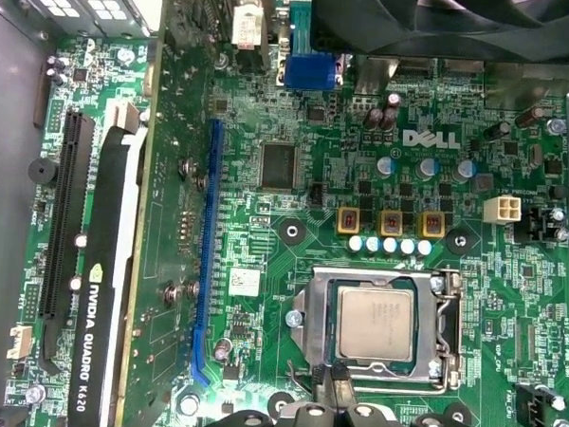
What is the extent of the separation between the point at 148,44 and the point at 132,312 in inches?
5.45

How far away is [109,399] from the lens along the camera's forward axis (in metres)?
0.093

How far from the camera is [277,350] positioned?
6.38 inches

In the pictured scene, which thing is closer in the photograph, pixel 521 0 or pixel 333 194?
pixel 521 0

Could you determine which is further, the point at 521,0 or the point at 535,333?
the point at 535,333

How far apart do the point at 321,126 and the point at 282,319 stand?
0.291ft

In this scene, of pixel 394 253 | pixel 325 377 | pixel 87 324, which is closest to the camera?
pixel 87 324

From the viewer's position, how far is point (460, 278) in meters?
0.160

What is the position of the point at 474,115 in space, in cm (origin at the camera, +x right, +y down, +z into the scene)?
(8.9, -4.6, 17.3)

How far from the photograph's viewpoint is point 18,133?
0.166m

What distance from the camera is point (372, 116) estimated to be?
0.162m

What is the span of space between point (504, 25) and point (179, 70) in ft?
0.335

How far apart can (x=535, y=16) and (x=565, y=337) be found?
0.133m

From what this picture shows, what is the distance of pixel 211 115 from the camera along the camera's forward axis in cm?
15.7

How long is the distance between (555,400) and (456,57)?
139 mm

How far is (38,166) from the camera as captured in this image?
0.165 m

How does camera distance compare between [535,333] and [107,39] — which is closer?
[535,333]

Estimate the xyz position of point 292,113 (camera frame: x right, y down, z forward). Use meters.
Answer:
(0.004, -0.046, 0.174)

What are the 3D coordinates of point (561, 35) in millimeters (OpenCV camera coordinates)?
(85, -54, 112)

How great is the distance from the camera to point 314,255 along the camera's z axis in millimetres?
167

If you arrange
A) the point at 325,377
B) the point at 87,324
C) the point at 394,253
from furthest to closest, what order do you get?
the point at 394,253, the point at 325,377, the point at 87,324

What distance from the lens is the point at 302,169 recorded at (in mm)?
171

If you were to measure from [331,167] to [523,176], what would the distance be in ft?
0.290
